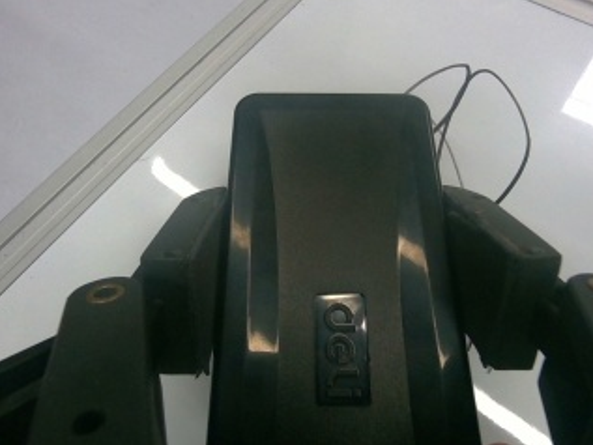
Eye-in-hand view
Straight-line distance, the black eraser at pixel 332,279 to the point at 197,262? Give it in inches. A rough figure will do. About 1 inch.
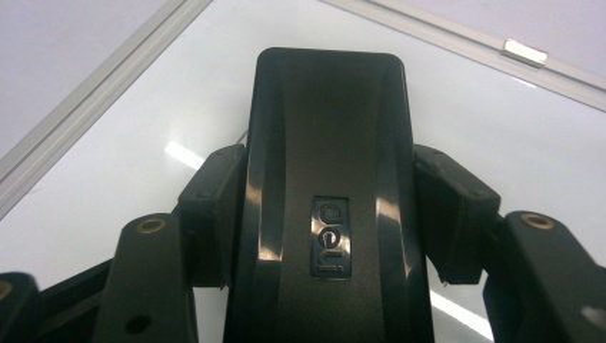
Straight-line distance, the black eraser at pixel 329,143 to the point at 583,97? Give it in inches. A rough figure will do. About 5 inches.
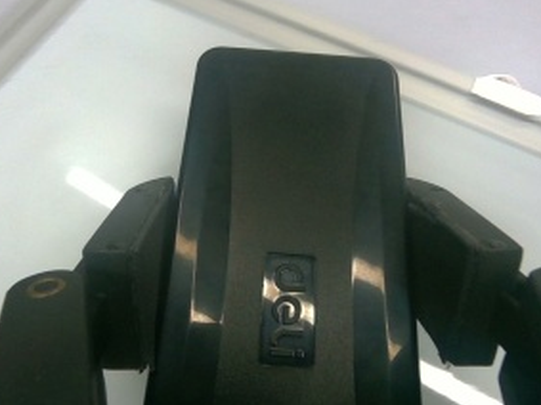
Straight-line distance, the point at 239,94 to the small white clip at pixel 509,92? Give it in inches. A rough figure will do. About 4 inches.
